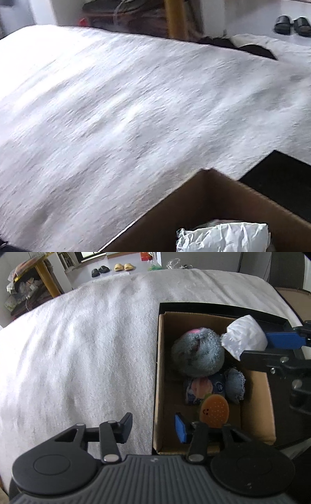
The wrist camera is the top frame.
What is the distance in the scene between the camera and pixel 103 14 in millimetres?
1525

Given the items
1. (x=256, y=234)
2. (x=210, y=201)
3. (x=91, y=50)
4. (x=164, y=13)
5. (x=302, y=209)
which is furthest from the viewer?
(x=164, y=13)

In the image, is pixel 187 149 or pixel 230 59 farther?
pixel 230 59

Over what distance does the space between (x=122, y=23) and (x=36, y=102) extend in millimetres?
922

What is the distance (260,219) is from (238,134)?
246 millimetres

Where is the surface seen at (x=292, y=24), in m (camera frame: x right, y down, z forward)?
(0.841, -0.692, 1.991)

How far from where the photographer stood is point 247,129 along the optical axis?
490mm

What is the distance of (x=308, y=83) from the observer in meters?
0.574

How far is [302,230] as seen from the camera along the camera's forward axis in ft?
0.703

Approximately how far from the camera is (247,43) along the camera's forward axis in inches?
70.42

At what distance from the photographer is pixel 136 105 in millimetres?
609

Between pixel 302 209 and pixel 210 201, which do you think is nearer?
pixel 210 201

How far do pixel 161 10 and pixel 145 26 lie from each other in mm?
108

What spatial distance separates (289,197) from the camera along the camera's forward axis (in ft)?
1.148

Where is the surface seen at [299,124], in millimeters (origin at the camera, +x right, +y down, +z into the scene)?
(215, -8, 474)

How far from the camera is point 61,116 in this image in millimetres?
633

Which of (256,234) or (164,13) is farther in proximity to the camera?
(164,13)

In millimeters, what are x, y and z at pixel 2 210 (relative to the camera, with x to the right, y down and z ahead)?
(-223, 107, 436)

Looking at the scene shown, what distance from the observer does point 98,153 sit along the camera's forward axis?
19.98 inches

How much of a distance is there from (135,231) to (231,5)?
8.720 ft

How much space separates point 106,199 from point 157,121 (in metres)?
0.179

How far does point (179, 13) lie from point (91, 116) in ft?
2.671

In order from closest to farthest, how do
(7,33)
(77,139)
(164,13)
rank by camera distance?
(77,139), (164,13), (7,33)
